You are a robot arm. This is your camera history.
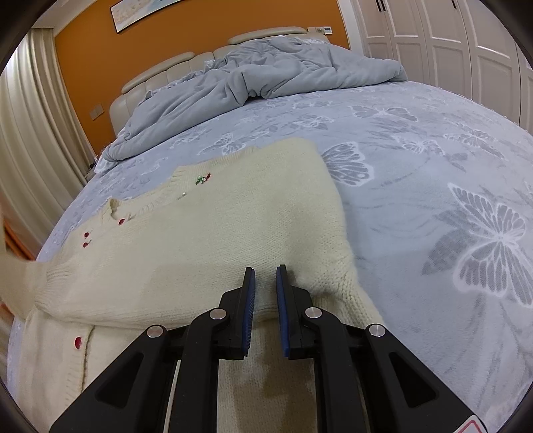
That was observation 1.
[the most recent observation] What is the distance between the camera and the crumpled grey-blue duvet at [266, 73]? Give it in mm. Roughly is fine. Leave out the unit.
587
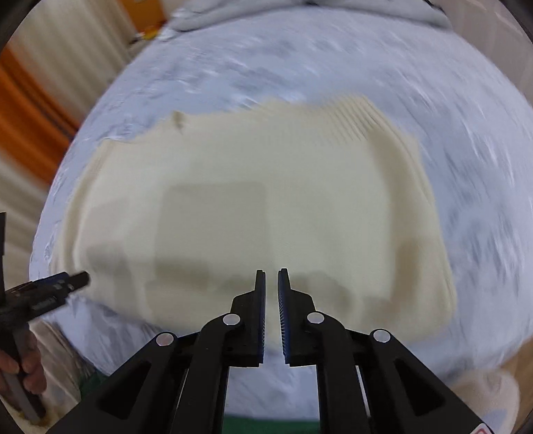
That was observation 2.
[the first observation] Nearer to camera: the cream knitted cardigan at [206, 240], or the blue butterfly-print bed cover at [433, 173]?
cream knitted cardigan
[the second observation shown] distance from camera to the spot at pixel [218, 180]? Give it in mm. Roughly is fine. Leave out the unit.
223
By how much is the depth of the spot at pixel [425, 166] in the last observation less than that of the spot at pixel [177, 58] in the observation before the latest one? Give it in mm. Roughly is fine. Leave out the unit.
866
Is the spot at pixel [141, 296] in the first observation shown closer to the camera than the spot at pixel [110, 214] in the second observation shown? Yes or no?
yes
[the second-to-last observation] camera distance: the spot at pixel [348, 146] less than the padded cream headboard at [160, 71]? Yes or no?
yes
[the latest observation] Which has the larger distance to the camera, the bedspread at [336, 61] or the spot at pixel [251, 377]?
bedspread at [336, 61]
